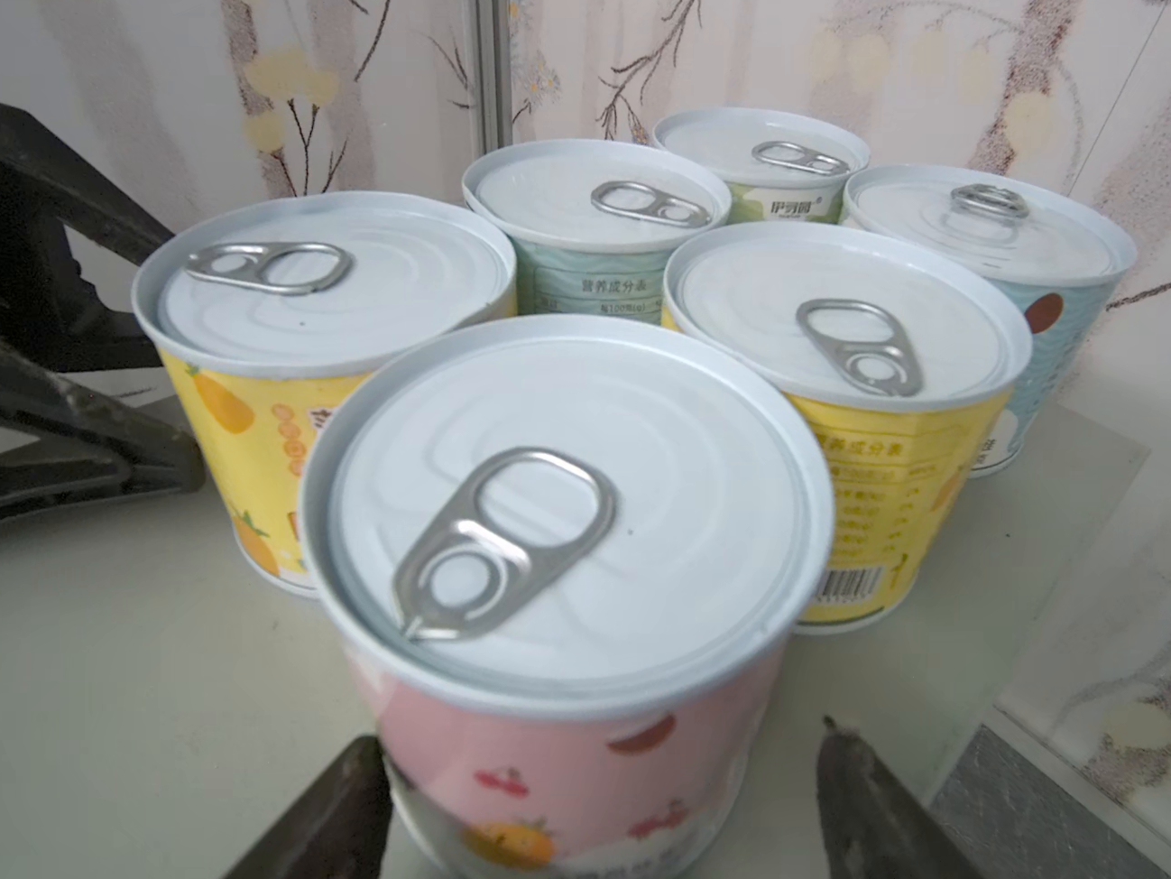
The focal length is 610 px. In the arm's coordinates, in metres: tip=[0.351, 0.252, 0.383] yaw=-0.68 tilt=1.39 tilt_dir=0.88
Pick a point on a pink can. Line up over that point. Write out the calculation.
Pink can: pixel (564, 509)
Spot straight below the gripper: (596, 772)
Gap right in the picture ≈ -0.007 m
Gap up in the picture ≈ 0.016 m
Picture right, in the arm's axes = (cos(yaw), sin(yaw)) = (cos(-0.68), sin(-0.68)) = (0.778, -0.629)
Picture up, in the arm's axes = (-sin(yaw), cos(yaw)) = (0.629, 0.778)
Move = gap right · picture right + gap up · picture up = -0.007 · (0.778, -0.629) + 0.016 · (0.629, 0.778) = (0.005, 0.017) m
Goal = tip + move = (0.351, 0.252) + (0.005, 0.017) = (0.356, 0.269) m
Distance to move = √(0.005² + 0.017²) = 0.018 m
Lined up already (within 0.02 m)? 0.018 < 0.02, so yes
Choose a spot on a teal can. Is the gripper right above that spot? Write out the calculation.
Teal can: pixel (1057, 257)
Spot straight below the gripper: (596, 772)
Gap right in the picture ≈ 0.118 m
Gap up in the picture ≈ 0.106 m
Picture right, in the arm's axes = (cos(yaw), sin(yaw)) = (cos(-0.68), sin(-0.68)) = (0.778, -0.629)
Picture up, in the arm's axes = (-sin(yaw), cos(yaw)) = (0.629, 0.778)
Move = gap right · picture right + gap up · picture up = 0.118 · (0.778, -0.629) + 0.106 · (0.629, 0.778) = (0.158, 0.008) m
Goal = tip + move = (0.351, 0.252) + (0.158, 0.008) = (0.509, 0.260) m
Distance to move = √(0.158² + 0.008²) = 0.158 m
Lined up (within 0.02 m)? 0.158 ≥ 0.02, so no
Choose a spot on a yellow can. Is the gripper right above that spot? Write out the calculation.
Yellow can: pixel (889, 340)
Spot straight below the gripper: (596, 772)
Gap right in the picture ≈ 0.056 m
Gap up in the picture ≈ 0.061 m
Picture right, in the arm's axes = (cos(yaw), sin(yaw)) = (cos(-0.68), sin(-0.68)) = (0.778, -0.629)
Picture up, in the arm's axes = (-sin(yaw), cos(yaw)) = (0.629, 0.778)
Move = gap right · picture right + gap up · picture up = 0.056 · (0.778, -0.629) + 0.061 · (0.629, 0.778) = (0.082, 0.012) m
Goal = tip + move = (0.351, 0.252) + (0.082, 0.012) = (0.433, 0.264) m
Distance to move = √(0.082² + 0.012²) = 0.083 m
Lined up (within 0.02 m)? 0.083 ≥ 0.02, so no
